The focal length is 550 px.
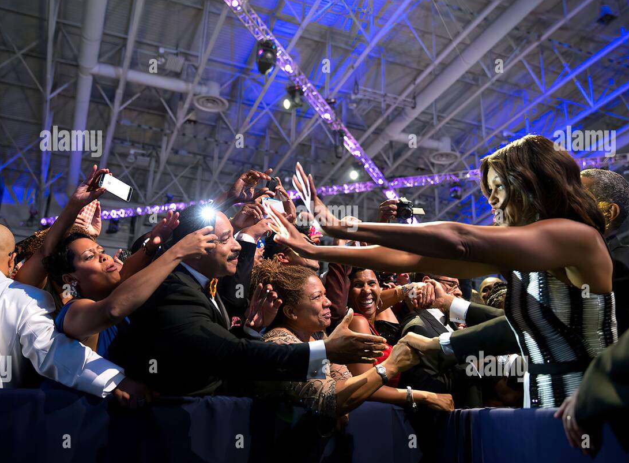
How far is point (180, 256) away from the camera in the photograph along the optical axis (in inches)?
73.9

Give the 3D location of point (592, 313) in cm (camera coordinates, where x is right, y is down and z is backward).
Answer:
(76, 22, -149)

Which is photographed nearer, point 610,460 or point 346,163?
point 610,460

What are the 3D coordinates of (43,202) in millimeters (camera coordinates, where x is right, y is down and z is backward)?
(-5559, -582, -11412)

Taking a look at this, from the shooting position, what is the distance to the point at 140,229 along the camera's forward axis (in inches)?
528

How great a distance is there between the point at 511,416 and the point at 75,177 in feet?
34.9

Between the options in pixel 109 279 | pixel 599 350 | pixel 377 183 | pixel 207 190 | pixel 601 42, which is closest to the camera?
pixel 599 350

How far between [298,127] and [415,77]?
9.42 ft

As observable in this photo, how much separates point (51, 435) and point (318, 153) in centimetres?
1094

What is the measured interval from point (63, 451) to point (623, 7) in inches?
369

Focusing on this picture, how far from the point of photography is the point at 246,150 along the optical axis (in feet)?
39.9

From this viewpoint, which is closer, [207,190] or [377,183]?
[377,183]

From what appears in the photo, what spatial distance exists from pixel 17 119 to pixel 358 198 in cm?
752

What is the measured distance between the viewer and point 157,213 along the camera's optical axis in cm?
1174

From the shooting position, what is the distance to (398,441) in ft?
7.23

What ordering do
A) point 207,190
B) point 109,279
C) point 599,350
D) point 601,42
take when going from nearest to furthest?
point 599,350, point 109,279, point 601,42, point 207,190

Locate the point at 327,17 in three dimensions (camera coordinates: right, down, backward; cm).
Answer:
(20, -330, -854)

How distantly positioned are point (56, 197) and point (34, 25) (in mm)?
5266

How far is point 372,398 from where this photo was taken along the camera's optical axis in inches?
87.9

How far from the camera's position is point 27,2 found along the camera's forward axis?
8154 mm

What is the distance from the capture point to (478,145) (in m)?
10.6

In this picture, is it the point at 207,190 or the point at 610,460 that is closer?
the point at 610,460

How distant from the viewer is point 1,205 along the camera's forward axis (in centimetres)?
1262
